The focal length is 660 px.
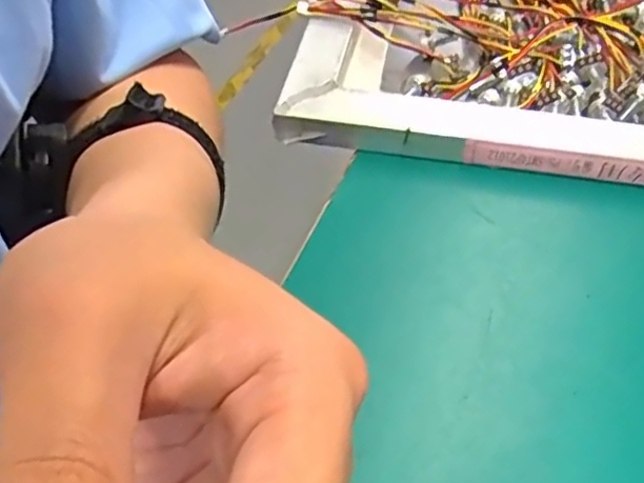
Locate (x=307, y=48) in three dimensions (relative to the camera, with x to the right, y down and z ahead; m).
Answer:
(-0.005, -0.114, 0.411)

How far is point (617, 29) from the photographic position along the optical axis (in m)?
0.401

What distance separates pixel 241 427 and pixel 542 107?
32.7 cm

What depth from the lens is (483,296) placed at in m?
0.322

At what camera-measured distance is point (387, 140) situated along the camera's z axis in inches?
14.95

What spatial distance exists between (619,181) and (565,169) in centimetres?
3.2

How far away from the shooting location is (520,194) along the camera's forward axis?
369mm

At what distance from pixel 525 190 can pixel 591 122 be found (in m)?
0.059

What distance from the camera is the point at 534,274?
0.334 metres

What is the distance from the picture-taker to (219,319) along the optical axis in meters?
0.134

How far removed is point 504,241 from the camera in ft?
1.139

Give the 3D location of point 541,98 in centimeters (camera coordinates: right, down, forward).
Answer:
(13.5, -8.6, 39.2)

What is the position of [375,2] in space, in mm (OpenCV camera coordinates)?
(38, -152, 435)

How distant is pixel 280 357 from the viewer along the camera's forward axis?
127mm

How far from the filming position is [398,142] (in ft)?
1.242
